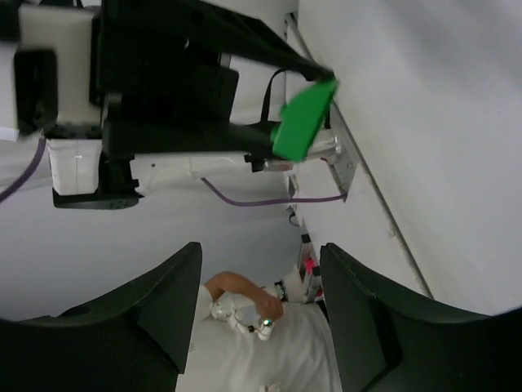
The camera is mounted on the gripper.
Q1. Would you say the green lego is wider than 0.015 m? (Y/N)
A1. Y

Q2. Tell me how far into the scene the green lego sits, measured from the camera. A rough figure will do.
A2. about 0.19 m

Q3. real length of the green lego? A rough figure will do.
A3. about 0.05 m

